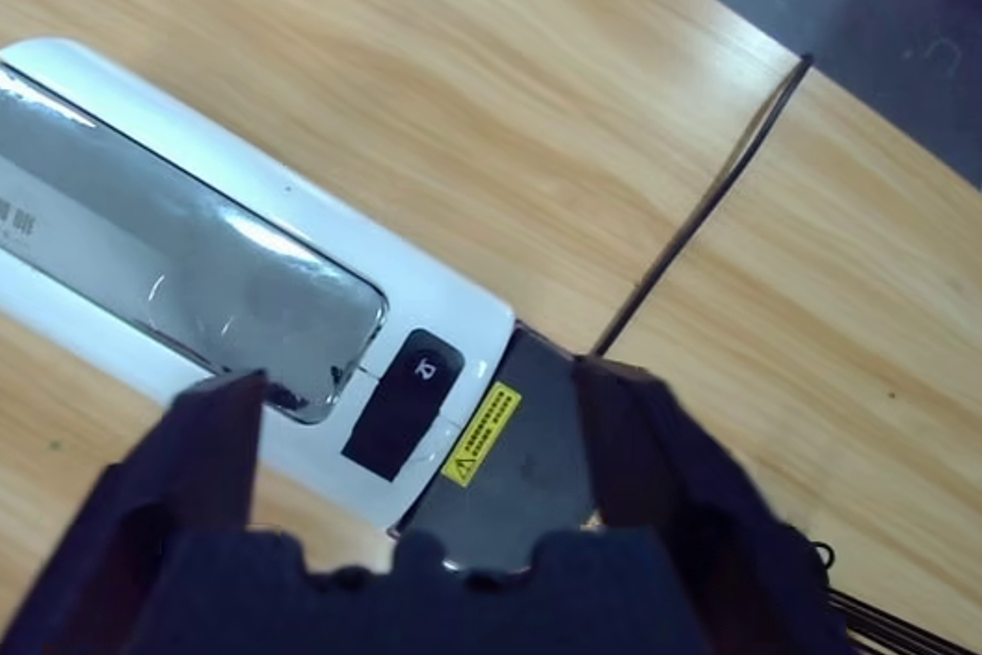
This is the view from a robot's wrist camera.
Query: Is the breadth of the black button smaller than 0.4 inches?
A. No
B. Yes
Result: A
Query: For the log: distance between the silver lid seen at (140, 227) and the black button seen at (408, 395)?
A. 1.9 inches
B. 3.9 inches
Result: B
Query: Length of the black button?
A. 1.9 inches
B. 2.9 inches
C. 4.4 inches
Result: A
